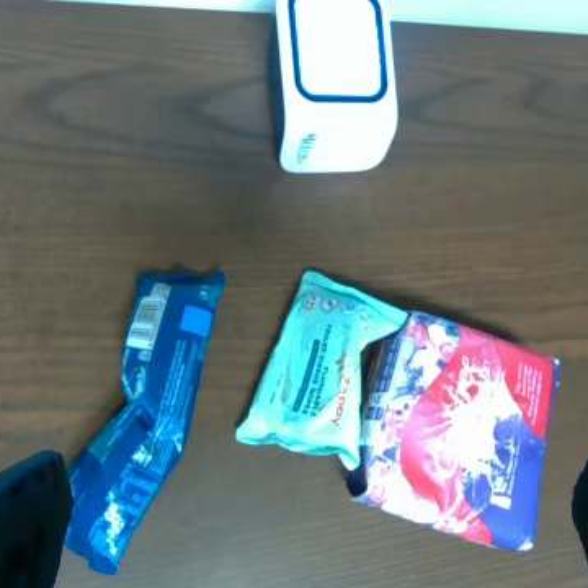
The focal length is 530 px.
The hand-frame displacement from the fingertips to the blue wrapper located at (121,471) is 112 millimetres to the left, 150 millimetres down and 155 millimetres forward.
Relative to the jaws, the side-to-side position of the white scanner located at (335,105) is 12 millimetres to the right.
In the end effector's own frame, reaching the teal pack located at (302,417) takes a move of 10 millimetres to the left, 144 millimetres down and 196 millimetres forward.
